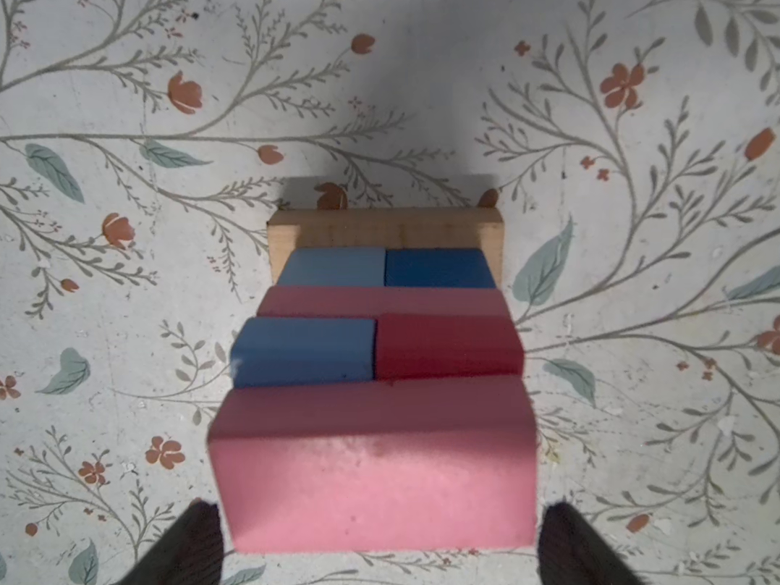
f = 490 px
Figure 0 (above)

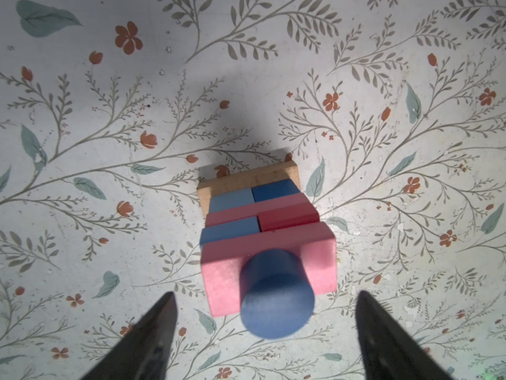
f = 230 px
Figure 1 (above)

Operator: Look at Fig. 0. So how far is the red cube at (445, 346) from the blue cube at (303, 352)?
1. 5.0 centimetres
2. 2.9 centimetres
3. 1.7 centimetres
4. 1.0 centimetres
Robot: 2
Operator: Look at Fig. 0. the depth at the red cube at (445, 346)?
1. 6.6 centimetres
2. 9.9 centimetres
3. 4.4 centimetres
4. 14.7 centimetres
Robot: 2
